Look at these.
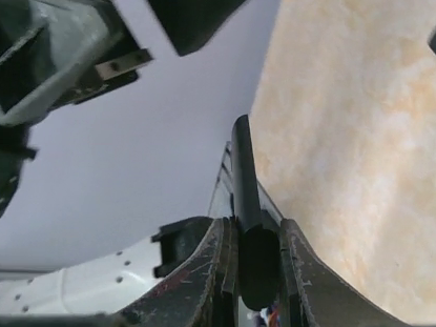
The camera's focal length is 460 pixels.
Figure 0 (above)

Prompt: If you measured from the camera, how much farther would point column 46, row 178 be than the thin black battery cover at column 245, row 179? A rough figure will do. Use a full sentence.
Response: Relative to the camera, point column 46, row 178 is deeper than the thin black battery cover at column 245, row 179 by 61 cm.

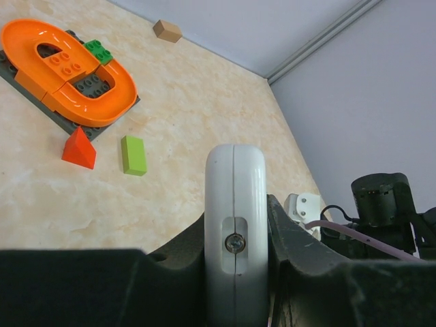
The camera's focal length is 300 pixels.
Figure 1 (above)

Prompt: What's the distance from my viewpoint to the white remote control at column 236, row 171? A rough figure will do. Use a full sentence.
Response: The white remote control at column 236, row 171 has a depth from the camera of 8 cm.

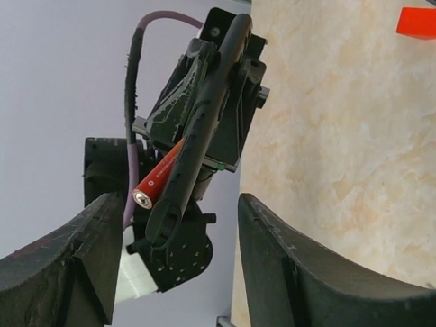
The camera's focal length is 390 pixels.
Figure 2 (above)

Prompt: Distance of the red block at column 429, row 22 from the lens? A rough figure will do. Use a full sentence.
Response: The z-distance from the camera to the red block at column 429, row 22 is 37 cm.

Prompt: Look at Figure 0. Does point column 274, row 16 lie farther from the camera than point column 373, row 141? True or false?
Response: true

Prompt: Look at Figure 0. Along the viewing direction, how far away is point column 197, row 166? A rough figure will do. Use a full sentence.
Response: In camera coordinates, point column 197, row 166 has a depth of 82 cm.

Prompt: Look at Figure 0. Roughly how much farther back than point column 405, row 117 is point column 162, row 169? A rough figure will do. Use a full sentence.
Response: The depth of point column 162, row 169 exceeds that of point column 405, row 117 by 43 cm.

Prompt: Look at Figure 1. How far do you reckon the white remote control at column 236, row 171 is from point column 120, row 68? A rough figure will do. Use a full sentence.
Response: The white remote control at column 236, row 171 and point column 120, row 68 sit about 40 cm from each other.

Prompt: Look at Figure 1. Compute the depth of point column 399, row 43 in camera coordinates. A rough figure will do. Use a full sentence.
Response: Along the camera's viewing axis, point column 399, row 43 is 73 cm out.

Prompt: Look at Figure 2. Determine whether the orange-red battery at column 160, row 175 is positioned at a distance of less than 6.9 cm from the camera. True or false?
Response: false

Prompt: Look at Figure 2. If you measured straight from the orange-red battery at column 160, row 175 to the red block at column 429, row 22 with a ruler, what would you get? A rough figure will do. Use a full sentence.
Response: The 3D distance between the orange-red battery at column 160, row 175 and the red block at column 429, row 22 comes to 34 cm.

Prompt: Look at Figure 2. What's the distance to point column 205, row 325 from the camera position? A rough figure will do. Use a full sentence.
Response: The camera is separated from point column 205, row 325 by 81 cm.

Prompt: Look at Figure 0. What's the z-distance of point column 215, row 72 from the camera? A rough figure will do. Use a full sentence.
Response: The z-distance from the camera to point column 215, row 72 is 75 cm.

